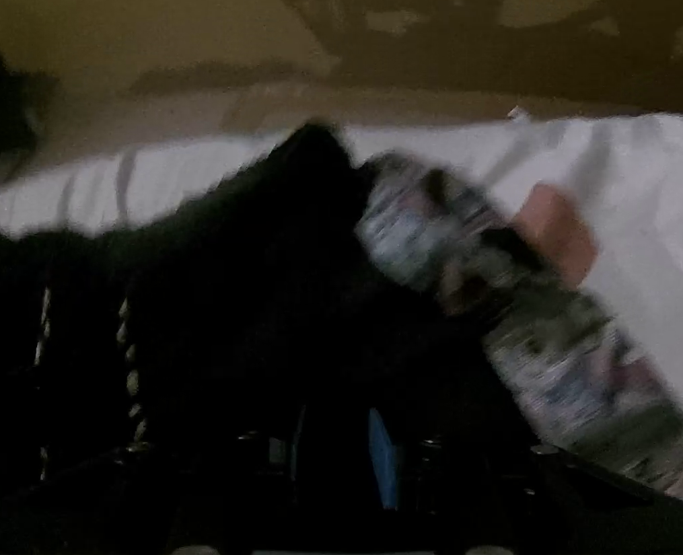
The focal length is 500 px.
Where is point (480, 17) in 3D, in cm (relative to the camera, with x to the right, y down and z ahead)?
(8.7, -16.5, 27.9)

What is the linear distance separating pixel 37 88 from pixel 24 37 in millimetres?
79

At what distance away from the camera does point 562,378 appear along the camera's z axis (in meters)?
0.159

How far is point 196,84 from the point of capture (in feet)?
1.407

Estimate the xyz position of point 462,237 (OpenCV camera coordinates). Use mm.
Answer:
(41, -14, 167)

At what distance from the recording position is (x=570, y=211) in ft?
0.721

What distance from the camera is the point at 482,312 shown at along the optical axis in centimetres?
17.0

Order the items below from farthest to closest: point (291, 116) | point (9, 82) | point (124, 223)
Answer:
point (9, 82) → point (291, 116) → point (124, 223)

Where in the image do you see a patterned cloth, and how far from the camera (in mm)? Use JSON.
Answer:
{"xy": [521, 324], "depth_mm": 166}

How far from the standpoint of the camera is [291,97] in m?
0.376

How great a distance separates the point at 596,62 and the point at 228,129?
268 millimetres

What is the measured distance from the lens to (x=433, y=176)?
188 millimetres

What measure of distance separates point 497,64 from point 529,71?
0.022m

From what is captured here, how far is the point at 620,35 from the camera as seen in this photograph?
24.2cm

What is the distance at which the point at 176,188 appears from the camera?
30.2 cm

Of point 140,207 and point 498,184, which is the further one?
point 140,207

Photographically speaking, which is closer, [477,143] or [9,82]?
[477,143]

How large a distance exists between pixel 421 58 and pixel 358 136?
83 mm
